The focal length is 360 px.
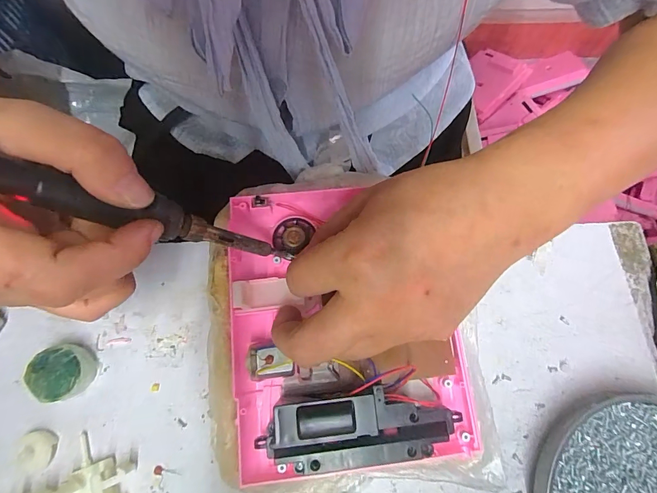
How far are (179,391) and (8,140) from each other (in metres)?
0.17

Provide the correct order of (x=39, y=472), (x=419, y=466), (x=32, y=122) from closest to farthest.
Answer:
(x=32, y=122)
(x=419, y=466)
(x=39, y=472)

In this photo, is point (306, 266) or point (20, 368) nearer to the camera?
point (306, 266)

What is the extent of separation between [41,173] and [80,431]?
0.18 m

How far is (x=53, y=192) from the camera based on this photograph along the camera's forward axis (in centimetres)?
14.6

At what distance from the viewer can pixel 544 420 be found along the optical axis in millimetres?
235

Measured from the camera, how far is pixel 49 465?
0.753ft

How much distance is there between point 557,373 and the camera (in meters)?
0.24

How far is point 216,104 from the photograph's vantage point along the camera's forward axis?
25.5 centimetres

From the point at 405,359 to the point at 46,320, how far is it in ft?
0.79

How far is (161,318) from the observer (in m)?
0.26

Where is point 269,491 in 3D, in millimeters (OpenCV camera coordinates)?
(-32, 136, 203)

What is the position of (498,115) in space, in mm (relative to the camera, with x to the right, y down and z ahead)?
(363, -277, 742)

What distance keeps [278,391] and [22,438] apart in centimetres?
16.4

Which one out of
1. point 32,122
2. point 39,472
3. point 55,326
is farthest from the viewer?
point 55,326

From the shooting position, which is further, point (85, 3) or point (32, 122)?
point (85, 3)

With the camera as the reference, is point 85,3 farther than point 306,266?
Yes

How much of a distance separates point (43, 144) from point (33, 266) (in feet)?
0.16

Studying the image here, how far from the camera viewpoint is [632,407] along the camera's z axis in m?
0.23

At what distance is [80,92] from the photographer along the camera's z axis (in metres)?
0.67

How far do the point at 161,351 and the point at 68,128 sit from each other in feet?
0.52

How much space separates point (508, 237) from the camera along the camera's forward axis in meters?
0.16

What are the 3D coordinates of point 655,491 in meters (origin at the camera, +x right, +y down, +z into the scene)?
(0.205, 0.153, 0.216)
